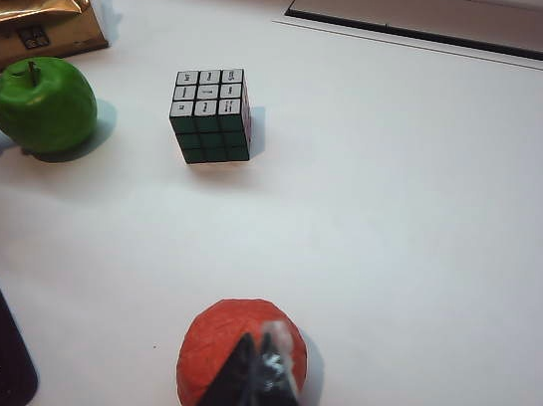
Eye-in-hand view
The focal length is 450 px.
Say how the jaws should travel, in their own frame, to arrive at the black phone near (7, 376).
Left 179 mm, then down 181 mm, then forward 107 mm
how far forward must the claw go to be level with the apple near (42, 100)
Approx. 279 mm
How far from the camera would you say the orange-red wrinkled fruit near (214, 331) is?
Approx. 240 mm
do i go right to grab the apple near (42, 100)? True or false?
False
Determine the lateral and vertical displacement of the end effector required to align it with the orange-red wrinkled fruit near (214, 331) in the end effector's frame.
Left 39 mm, then down 119 mm
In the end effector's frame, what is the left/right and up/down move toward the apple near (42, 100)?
Left 209 mm, then down 67 mm
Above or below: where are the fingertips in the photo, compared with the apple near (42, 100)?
Below
